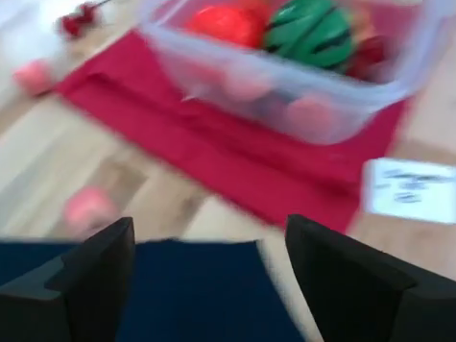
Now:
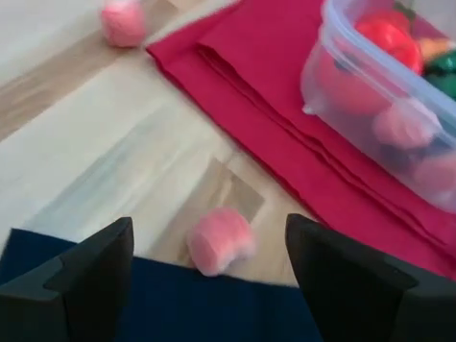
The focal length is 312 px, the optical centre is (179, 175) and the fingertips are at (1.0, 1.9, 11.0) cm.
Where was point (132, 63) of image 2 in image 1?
[48, 103]
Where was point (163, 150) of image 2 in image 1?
[65, 159]
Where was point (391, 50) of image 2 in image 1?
[219, 31]
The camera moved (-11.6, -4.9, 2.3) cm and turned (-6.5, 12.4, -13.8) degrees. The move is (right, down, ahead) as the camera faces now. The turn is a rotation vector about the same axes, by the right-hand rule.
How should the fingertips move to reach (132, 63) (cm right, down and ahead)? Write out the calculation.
Same point in image 1: (48, 103)
Lens distortion: small
Corrected for the turn = (48, 103) rotated by (6.5, -12.4, 13.8) degrees = (-18, 10)
Disparity in x = -18 − 132 = -150 px
Pixels from centre = -18 − 179 = -197 px
Depth = (focal length × move right − pixels from centre × move ahead) / disparity = (312 × (-11.6) − (-197) × 2.3) / (-150) = (-3619.2 − (-453.1)) / (-150) = -3166.1 / (-150) = 21.1 cm
Right of the camera = (x − centre x) × depth / focal length = (132 − 179) × 21.1 / 312 = -3.2 cm
Down from the camera = (y − centre y) × depth / focal length = (63 − 175) × 21.1 / 312 = -7.6 cm
From the fingertips = (right, down, depth) − fingertips = (-3.2, -7.6, 21.1) − (1.0, 1.9, 11.0) = (-4.2, -9.5, 10.1) cm
Would closing now pinch that exact spot? no
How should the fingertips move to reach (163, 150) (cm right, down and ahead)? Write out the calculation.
Same point in image 1: (65, 159)
Lens distortion: small
Corrected for the turn = (65, 159) rotated by (6.5, -12.4, 13.8) degrees = (-9, 80)
Disparity in x = -9 − 163 = -172 px
Pixels from centre = -9 − 179 = -188 px
Depth = (focal length × move right − pixels from centre × move ahead) / disparity = (312 × (-11.6) − (-188) × 2.3) / (-172) = (-3619.2 − (-432.4)) / (-172) = -3186.8 / (-172) = 18.5 cm
Right of the camera = (x − centre x) × depth / focal length = (163 − 179) × 18.5 / 312 = -0.9 cm
Down from the camera = (y − centre y) × depth / focal length = (150 − 175) × 18.5 / 312 = -1.5 cm
From the fingertips = (right, down, depth) − fingertips = (-0.9, -1.5, 18.5) − (1.0, 1.9, 11.0) = (-1.9, -3.4, 7.5) cm
Would closing now pinch that exact spot? no
